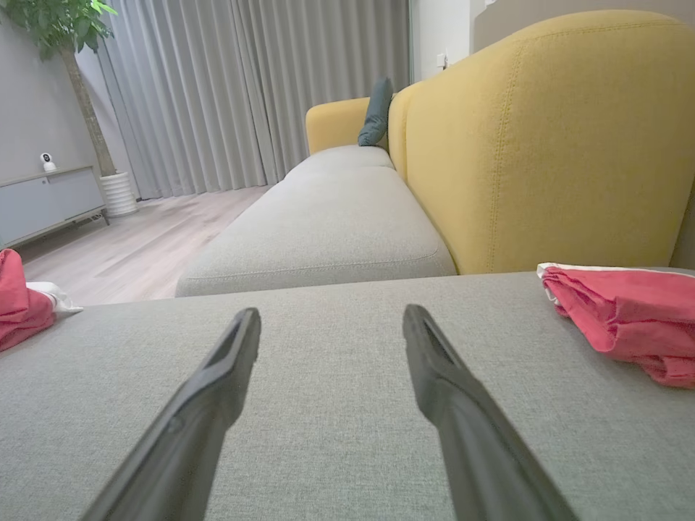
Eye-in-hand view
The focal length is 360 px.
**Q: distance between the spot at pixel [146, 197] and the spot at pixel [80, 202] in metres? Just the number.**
1.34

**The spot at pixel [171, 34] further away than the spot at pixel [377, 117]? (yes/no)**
Yes.

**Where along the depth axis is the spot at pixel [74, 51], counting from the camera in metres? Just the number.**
2.88

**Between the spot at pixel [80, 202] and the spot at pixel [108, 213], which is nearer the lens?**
spot at pixel [80, 202]

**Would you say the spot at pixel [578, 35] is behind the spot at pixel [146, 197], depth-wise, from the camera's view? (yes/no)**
No.

